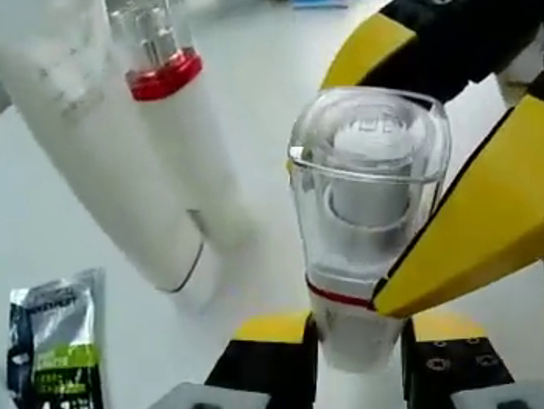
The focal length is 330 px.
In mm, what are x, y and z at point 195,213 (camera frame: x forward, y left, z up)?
(196, 46, -6)

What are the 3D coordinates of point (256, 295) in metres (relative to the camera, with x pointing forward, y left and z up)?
(0.200, 0.011, -0.056)

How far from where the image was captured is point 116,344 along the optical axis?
0.629 feet

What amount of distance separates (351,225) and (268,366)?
4.8cm

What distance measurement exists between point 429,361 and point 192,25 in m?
0.85

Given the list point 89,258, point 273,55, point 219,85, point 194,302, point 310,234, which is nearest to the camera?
point 310,234

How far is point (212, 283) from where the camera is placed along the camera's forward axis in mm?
201

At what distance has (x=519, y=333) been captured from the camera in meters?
0.14

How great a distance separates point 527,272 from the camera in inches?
6.24

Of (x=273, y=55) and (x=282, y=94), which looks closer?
(x=282, y=94)

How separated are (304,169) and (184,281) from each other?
0.14 m

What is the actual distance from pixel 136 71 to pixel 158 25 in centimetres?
2.3

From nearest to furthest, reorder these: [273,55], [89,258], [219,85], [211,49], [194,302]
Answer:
[194,302] → [89,258] → [219,85] → [273,55] → [211,49]

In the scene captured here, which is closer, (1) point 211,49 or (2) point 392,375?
(2) point 392,375

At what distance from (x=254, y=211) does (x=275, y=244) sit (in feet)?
0.12

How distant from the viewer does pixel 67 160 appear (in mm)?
107

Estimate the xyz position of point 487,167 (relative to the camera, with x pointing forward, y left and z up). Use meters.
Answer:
(0.042, -0.032, 0.005)

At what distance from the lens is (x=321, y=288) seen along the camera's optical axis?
0.07m

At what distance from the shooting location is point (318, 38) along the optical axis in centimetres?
49.2

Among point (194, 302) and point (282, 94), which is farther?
point (282, 94)

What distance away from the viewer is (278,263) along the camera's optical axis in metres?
0.21

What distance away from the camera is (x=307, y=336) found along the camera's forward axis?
9.9 cm

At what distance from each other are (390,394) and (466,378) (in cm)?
9.6
